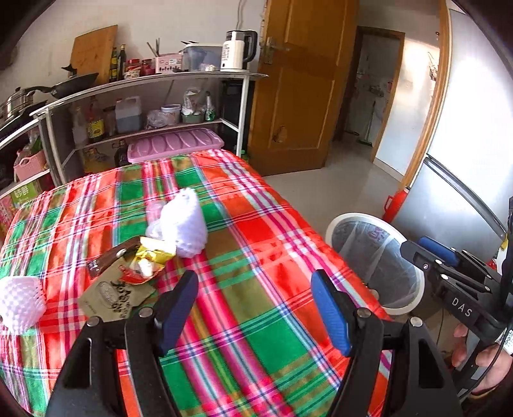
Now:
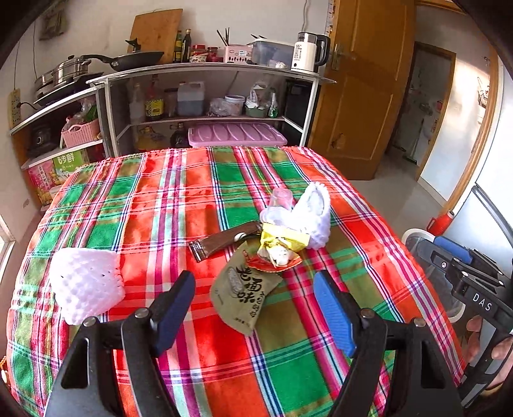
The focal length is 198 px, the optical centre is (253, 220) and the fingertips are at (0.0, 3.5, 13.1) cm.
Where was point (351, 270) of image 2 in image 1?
[233, 275]
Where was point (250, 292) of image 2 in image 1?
[121, 303]
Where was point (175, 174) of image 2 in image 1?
[88, 200]
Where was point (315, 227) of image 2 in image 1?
[176, 236]
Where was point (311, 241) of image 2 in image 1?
[178, 250]
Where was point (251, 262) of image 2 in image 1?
[125, 276]
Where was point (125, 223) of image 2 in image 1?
[49, 252]
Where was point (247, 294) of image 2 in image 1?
[118, 305]
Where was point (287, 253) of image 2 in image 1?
[150, 265]
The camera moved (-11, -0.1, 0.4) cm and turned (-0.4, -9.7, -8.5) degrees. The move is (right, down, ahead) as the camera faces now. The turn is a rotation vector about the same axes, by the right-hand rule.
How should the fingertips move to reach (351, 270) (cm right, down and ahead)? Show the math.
In image 1: (233, 275)
Lens distortion: too large to triangulate
Depth ≈ 20.6 cm
Right of the camera ≈ 11.4 cm
Down from the camera ≈ 5.8 cm
From the fingertips = (right, down, depth) - fingertips = (11.4, 5.8, 20.6) - (0.0, 3.5, 13.1) = (11.4, 2.3, 7.5) cm
Between the fingers? no
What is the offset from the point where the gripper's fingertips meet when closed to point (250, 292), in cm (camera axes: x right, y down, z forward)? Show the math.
In image 1: (121, 303)
Lens distortion: too large to triangulate
Depth ≈ 16.5 cm
Right of the camera ≈ -0.2 cm
Down from the camera ≈ 6.3 cm
From the fingertips = (right, down, depth) - fingertips = (-0.2, 6.3, 16.5) - (0.0, 3.5, 13.1) = (-0.2, 2.8, 3.4) cm
Between the fingers? no
